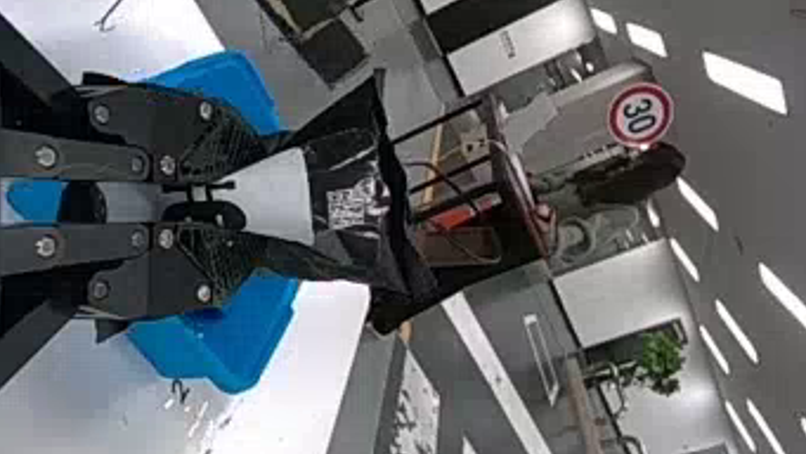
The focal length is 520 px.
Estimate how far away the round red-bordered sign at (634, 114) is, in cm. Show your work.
Physical size ≈ 40.4 cm
Edge pixels: (608, 114), (672, 114)
Apparent size = 672 − 608 = 64 px
Depth = focal length × physical size ÷ apparent size = 520 × 40.4 ÷ 64 = 328.2 cm
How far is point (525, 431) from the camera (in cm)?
422.7
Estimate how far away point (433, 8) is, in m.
7.00
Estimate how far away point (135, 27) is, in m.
0.54
